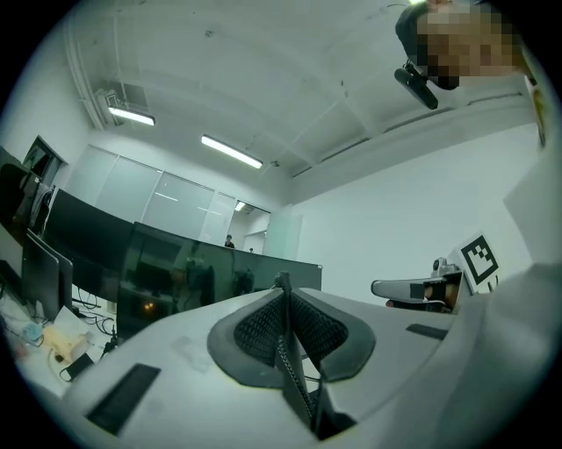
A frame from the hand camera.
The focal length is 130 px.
The range from the camera to the point at x=171, y=179 is 2.16 m.
From the camera's viewpoint, the farther of the point at x=318, y=286 and the point at x=271, y=227 is the point at x=271, y=227.
The point at x=242, y=143 sits deeper in the scene than the point at x=280, y=106, by 0.92 m.
The point at x=253, y=242 sits 3.34 m from the camera.
Relative to the camera, the point at x=354, y=116 sits at a depth of 1.74 m.
The estimated distance from the point at x=253, y=242 to the point at x=242, y=143 is 2.47 m.
